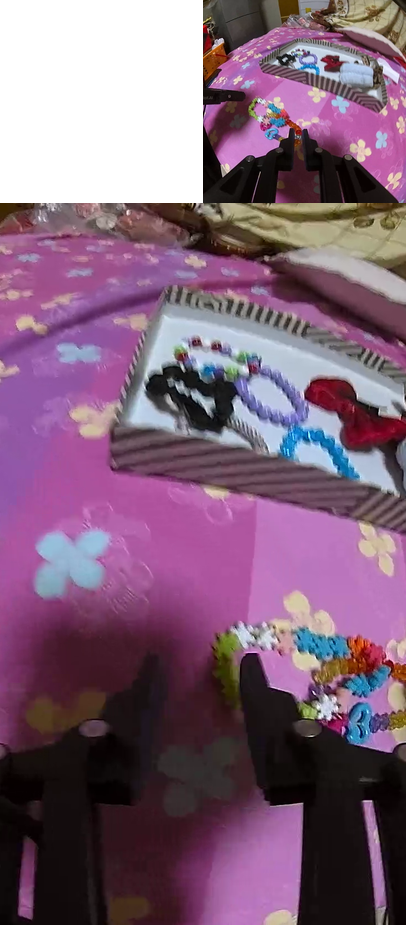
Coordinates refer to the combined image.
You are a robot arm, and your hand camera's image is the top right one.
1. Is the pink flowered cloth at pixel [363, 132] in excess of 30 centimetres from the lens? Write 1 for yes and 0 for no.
0
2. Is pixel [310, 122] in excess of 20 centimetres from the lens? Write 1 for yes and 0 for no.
0
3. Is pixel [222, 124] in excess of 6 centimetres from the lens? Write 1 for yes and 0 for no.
1
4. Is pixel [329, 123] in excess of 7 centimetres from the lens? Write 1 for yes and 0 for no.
1
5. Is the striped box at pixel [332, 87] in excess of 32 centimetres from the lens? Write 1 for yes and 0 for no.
0
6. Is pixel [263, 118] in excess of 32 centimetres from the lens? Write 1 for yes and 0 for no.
0
